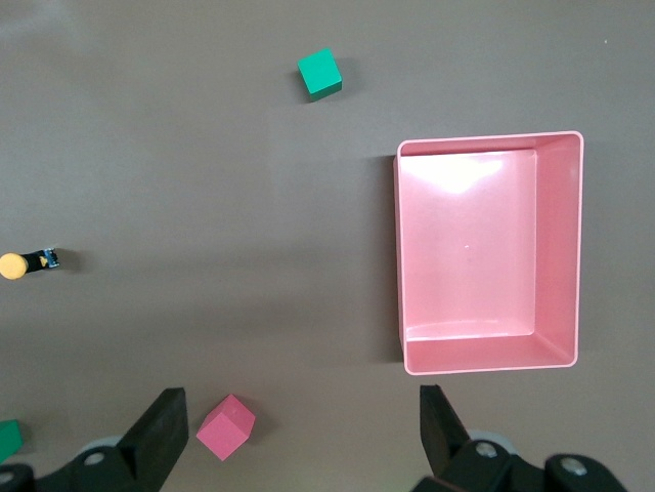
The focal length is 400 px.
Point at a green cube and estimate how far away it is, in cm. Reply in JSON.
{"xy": [319, 71], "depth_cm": 56.0}
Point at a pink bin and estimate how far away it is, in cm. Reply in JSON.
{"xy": [489, 205], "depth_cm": 61.9}
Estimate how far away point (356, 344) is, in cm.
65.5
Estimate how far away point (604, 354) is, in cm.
64.9
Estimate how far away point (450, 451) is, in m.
0.11
